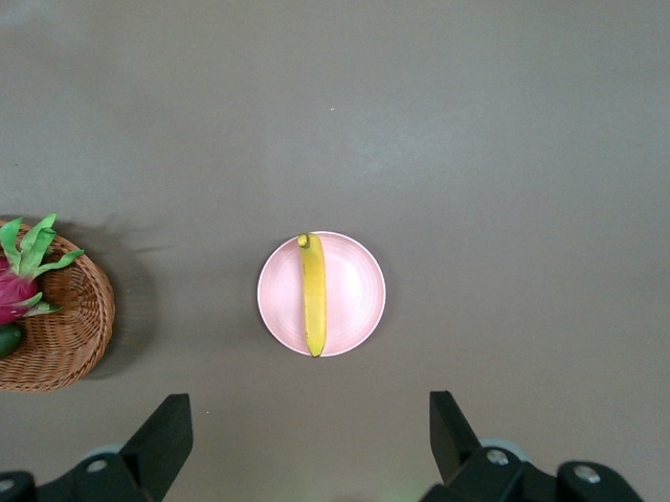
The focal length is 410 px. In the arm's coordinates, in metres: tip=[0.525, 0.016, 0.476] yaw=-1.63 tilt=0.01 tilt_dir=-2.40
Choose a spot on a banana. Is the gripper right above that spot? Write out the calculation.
Banana: at (312, 260)
Where the gripper would land: (324, 257)
Gap right in the picture ≈ -0.018 m
Gap up in the picture ≈ -0.003 m
Picture right, in the arm's axes = (cos(yaw), sin(yaw)) = (cos(-1.63), sin(-1.63)) = (-0.059, -0.998)
Picture up, in the arm's axes = (-sin(yaw), cos(yaw)) = (0.998, -0.059)
Move = gap right × picture right + gap up × picture up = -0.018 × (-0.059, -0.998) + (-0.003) × (0.998, -0.059) = (-0.002, 0.018) m
Target = tip + move = (0.525, 0.016) + (-0.002, 0.018) = (0.523, 0.034) m
Length of the move = √((-0.002)² + 0.018²) = 0.018 m
Lined up (within 0.02 m)? 0.018 < 0.02, so yes
